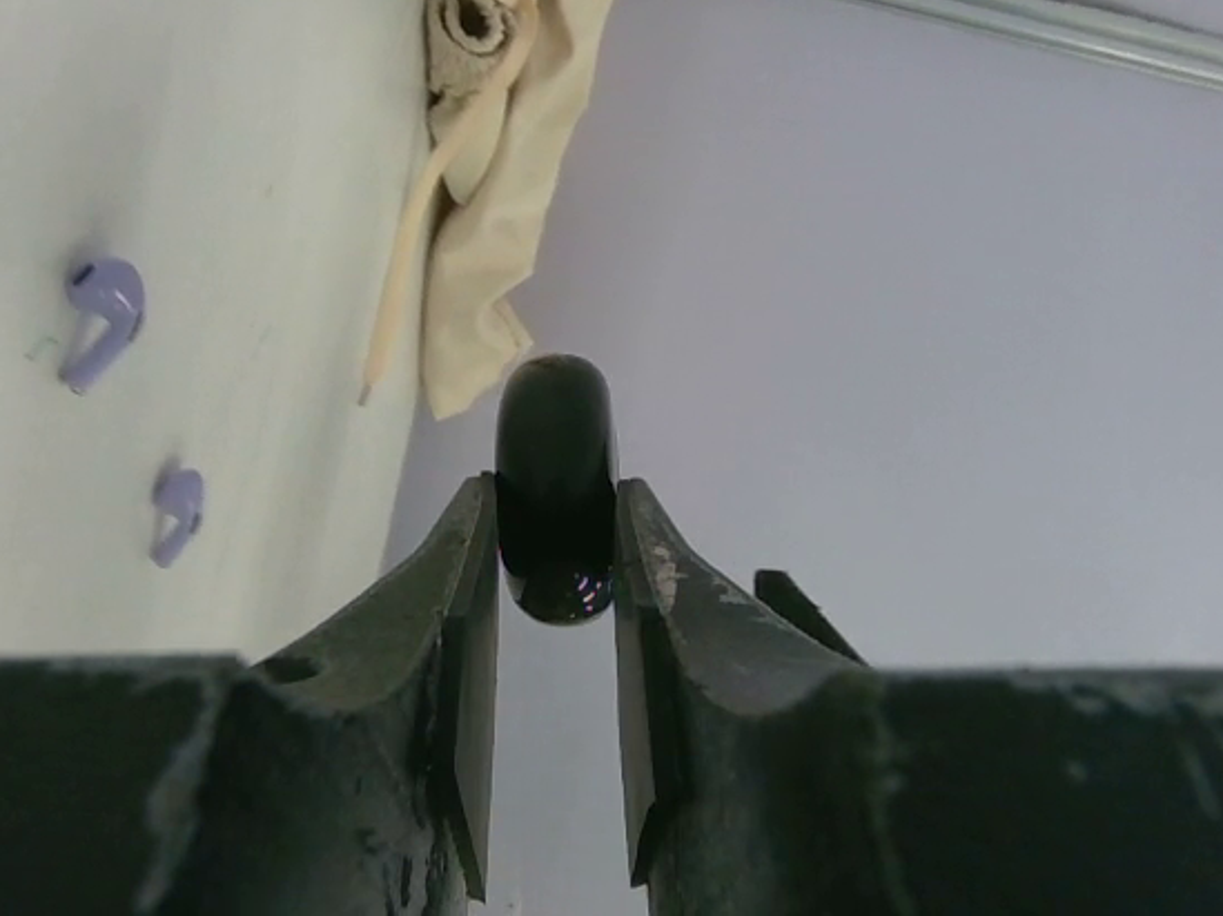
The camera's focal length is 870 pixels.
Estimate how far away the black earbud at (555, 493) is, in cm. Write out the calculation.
Actual size ~ 4.5 cm
Edge pixels: (555, 355), (555, 622)
Size in the image = 622 - 355 = 267 px
Distance = focal length * actual size / size in the image = 870 * 4.5 / 267 = 14.7 cm
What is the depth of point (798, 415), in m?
0.748
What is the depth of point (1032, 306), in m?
0.740
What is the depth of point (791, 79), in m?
0.739
